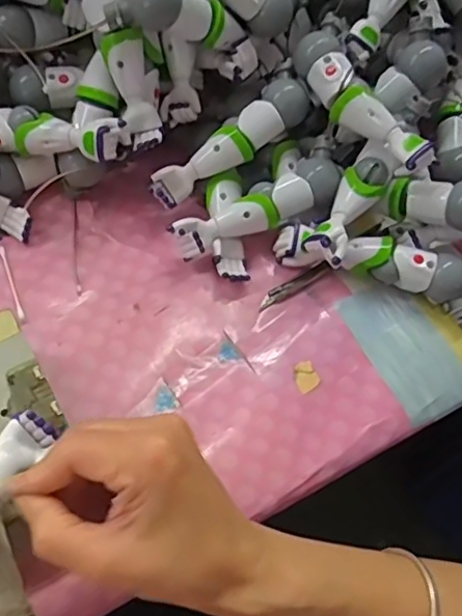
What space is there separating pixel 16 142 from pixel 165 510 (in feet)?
1.026

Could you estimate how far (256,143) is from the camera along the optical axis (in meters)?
0.483

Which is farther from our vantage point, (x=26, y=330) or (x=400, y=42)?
(x=400, y=42)

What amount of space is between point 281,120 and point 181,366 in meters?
0.203

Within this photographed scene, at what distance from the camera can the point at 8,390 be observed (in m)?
0.354

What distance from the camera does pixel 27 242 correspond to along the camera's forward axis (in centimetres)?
48.0

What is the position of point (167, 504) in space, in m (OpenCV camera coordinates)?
(-0.027, 0.084, 0.264)

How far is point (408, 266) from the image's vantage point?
0.465 m

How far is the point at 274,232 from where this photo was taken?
0.492m

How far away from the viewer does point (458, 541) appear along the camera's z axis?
1.146 metres

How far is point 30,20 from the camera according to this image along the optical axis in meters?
0.482

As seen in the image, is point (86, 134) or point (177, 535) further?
point (86, 134)

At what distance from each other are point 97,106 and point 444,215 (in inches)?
10.62

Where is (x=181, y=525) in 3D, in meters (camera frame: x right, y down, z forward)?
(-0.021, 0.093, 0.266)

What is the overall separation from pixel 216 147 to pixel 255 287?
0.111 meters

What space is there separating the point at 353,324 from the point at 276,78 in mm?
202

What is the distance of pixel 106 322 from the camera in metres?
0.447

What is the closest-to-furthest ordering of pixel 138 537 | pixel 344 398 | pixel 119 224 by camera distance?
pixel 138 537 → pixel 344 398 → pixel 119 224

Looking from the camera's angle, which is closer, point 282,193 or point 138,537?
point 138,537

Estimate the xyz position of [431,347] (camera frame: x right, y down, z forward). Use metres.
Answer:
(0.145, 0.029, 0.463)

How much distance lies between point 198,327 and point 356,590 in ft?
0.687

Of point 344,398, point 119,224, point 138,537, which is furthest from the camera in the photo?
point 119,224

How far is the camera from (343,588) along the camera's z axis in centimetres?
29.8
